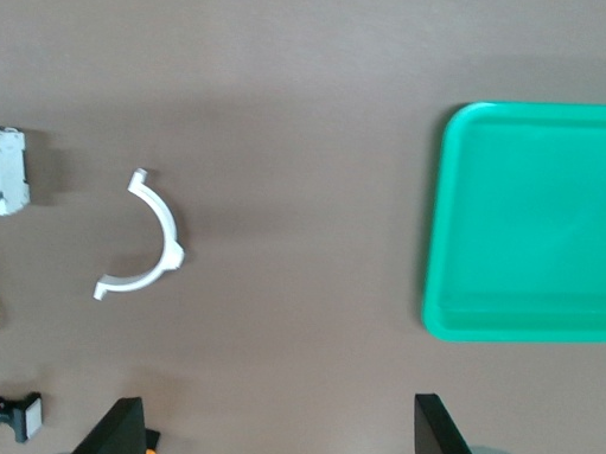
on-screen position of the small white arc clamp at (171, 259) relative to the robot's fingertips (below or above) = above
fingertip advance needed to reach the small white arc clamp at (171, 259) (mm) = 325
